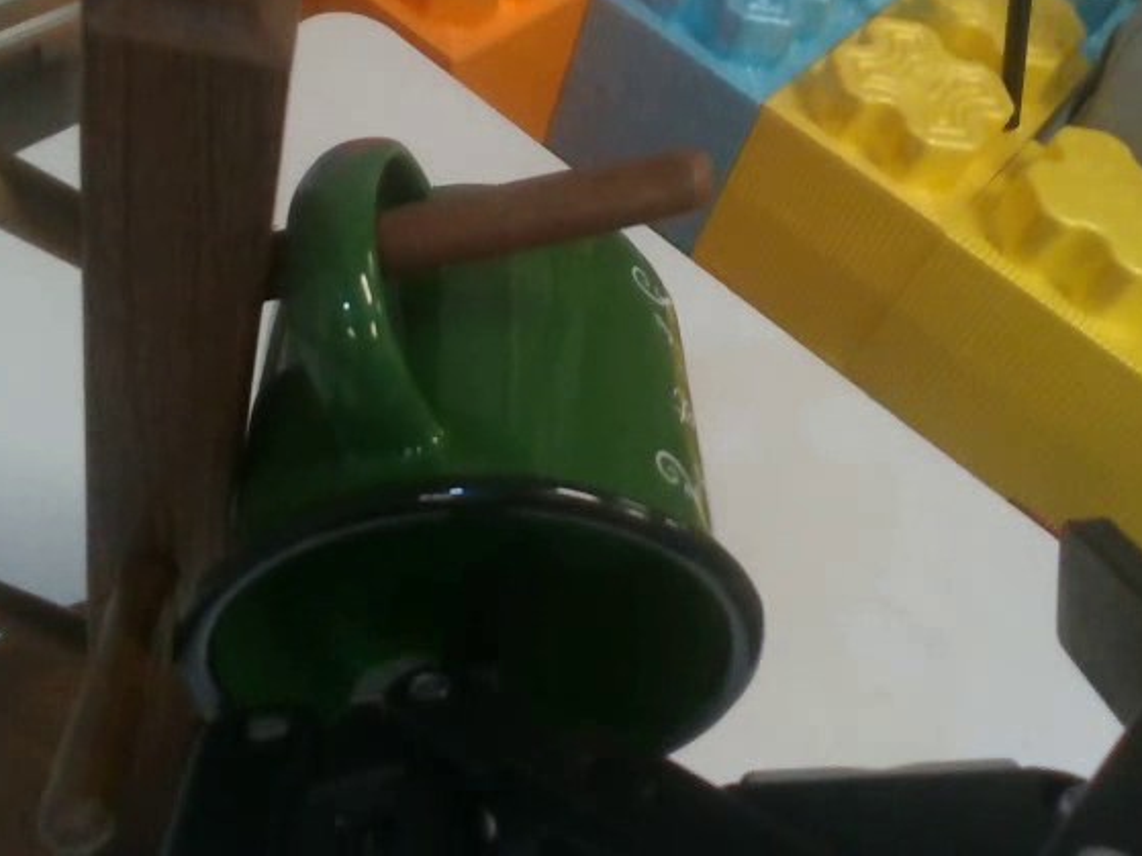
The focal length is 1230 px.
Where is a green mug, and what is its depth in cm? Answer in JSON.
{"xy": [474, 483], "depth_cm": 16.9}
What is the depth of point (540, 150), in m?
0.608
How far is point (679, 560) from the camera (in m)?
0.179
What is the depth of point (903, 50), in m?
0.888
